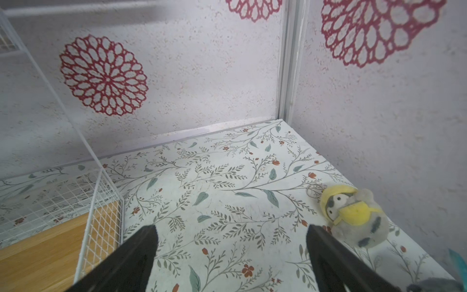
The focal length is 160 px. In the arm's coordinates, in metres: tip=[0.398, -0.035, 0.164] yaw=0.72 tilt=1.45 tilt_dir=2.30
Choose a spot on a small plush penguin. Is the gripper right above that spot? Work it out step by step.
Small plush penguin: at (354, 214)
Spot straight below the gripper: below the picture
Error right in the picture ≈ 0.145 m
Error up in the picture ≈ 0.073 m
Picture right, in the arm's axes = (cos(yaw), sin(yaw)) = (cos(0.72), sin(0.72)) = (0.752, 0.659)
Picture up, in the arm's axes = (-sin(yaw), cos(yaw)) = (-0.659, 0.752)
Move = error right * picture right + error up * picture up = 0.145 * (0.752, 0.659) + 0.073 * (-0.659, 0.752) = (0.061, 0.150) m
Goal = tip + move = (0.398, -0.035) + (0.061, 0.150) = (0.459, 0.115) m
Distance to move = sqrt(0.061^2 + 0.150^2) = 0.162 m
Lined up (within 0.02 m)? 0.162 >= 0.02, so no
